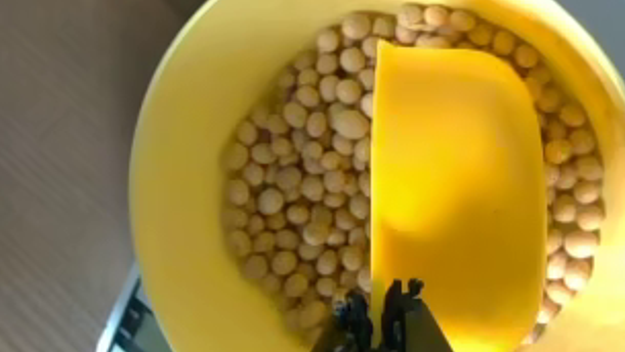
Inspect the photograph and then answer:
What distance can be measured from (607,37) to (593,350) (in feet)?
0.240

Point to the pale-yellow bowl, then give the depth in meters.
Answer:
(179, 144), 0.169 meters

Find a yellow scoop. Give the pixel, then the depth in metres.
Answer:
[457,205], 0.110 metres

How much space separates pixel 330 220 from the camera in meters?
0.184

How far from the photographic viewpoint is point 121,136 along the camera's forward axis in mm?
269

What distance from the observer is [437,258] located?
10.9 cm

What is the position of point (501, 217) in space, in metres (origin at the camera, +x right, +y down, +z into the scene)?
(0.032, 0.007, 0.111)

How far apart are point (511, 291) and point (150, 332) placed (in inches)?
6.79

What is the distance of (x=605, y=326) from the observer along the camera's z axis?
13.8 centimetres

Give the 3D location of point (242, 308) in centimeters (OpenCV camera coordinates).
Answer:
(-1.8, 3.4, 18.0)

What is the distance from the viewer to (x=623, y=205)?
0.449 feet

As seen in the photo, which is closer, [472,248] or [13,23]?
[472,248]

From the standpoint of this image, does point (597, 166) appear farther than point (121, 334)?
No

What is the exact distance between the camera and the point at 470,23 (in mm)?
154

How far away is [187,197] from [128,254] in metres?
0.112

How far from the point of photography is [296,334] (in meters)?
0.183

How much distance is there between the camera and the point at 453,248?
11.0 cm

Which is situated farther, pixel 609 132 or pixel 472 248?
pixel 609 132

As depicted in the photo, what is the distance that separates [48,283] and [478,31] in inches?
8.77
